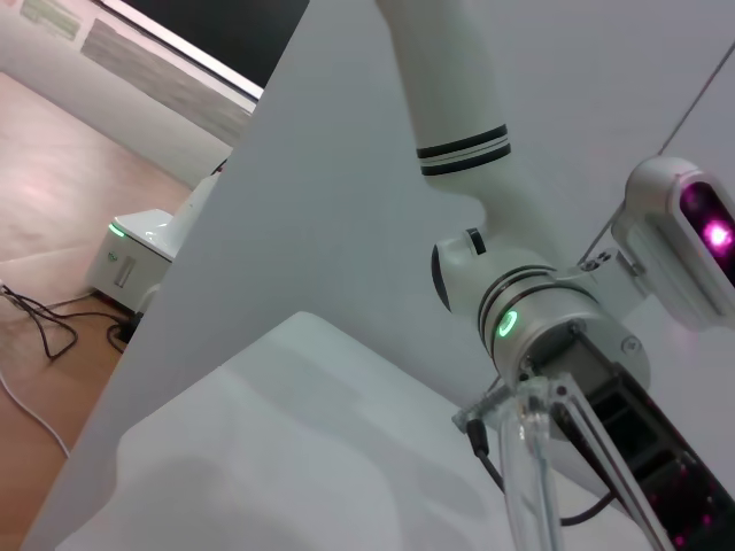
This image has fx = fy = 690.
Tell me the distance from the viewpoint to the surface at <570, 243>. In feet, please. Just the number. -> 2.3
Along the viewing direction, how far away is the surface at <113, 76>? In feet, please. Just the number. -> 13.7
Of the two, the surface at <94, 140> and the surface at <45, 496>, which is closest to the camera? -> surface at <45, 496>
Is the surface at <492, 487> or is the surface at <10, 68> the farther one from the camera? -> surface at <10, 68>
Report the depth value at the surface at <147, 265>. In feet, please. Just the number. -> 6.8
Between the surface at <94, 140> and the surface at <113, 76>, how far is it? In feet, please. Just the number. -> 2.8
